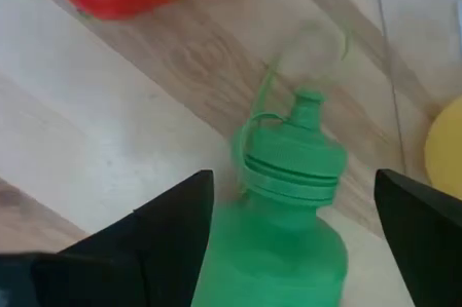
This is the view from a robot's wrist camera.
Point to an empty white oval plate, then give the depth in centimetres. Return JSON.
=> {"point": null, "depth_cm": null}
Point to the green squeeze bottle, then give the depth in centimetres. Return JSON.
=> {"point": [277, 235], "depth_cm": 14.5}
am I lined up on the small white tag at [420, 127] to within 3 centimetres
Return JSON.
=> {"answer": null}
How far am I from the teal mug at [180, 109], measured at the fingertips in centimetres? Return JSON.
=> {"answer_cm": null}
